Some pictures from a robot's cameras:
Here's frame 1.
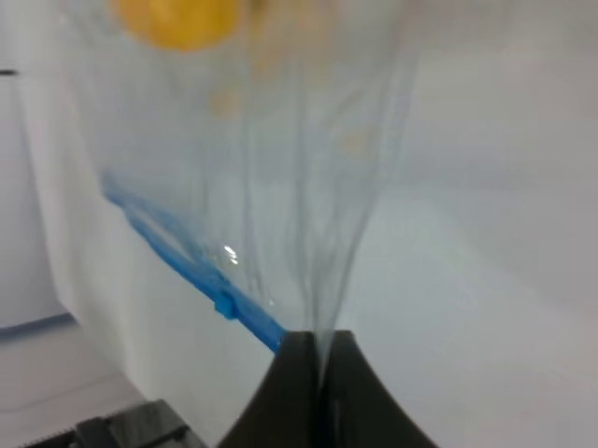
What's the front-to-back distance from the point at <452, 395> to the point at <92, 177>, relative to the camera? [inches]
by 13.8in
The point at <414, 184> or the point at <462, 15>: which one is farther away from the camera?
The point at <414, 184> is further.
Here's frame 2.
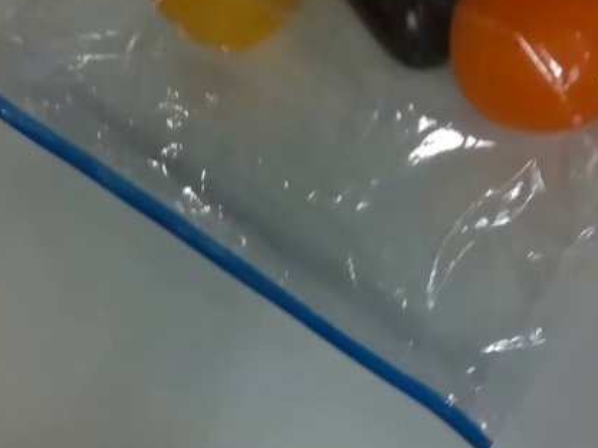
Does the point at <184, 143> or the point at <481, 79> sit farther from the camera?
The point at <184, 143>.
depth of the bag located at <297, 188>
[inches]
Close to 16.3in.
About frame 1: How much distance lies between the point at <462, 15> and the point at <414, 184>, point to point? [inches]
Just about 2.3in.
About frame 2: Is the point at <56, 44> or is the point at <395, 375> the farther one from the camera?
I think the point at <56, 44>.
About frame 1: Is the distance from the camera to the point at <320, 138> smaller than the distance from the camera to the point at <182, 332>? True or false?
True
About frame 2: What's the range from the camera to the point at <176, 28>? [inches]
About 17.6in.
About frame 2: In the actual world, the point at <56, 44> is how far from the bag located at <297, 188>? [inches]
roughly 6.3in
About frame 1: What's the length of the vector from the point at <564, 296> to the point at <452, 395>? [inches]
The distance is about 2.6in.
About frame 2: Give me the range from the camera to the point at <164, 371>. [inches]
16.6in from the camera.
